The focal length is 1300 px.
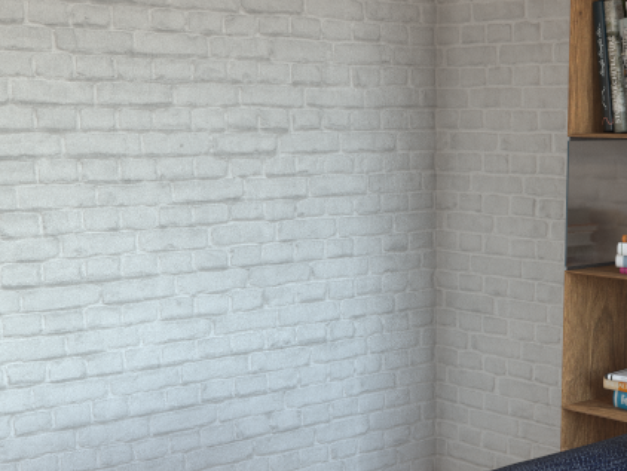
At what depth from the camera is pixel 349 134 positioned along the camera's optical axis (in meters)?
4.65

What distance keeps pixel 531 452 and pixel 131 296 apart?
5.06 feet

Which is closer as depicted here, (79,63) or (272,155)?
(79,63)

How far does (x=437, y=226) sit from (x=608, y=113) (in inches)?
47.8

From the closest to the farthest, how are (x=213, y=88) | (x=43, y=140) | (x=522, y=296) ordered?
(x=43, y=140) < (x=213, y=88) < (x=522, y=296)

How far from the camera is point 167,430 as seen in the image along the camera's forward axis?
13.9 ft

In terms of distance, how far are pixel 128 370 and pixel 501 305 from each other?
1.38 m

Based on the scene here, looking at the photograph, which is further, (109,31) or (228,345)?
(228,345)

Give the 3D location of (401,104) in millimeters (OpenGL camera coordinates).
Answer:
(325, 467, -4786)

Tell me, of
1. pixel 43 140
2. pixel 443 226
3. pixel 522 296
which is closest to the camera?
pixel 43 140

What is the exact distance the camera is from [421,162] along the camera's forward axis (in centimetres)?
486

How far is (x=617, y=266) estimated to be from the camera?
398 centimetres

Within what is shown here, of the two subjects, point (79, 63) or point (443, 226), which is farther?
point (443, 226)

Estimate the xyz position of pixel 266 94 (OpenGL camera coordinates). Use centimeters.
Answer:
(-15, 46, -442)

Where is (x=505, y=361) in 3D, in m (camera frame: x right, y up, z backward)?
(0.70, -0.46, -4.69)

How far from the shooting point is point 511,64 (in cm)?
459

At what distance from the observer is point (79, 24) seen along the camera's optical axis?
4.00 metres

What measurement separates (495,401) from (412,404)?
1.13 feet

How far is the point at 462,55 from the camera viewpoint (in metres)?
4.77

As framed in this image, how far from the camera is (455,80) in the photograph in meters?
4.81

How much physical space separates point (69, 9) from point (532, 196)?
1.64m

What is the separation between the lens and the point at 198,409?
4320 mm

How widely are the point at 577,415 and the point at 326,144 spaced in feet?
4.31
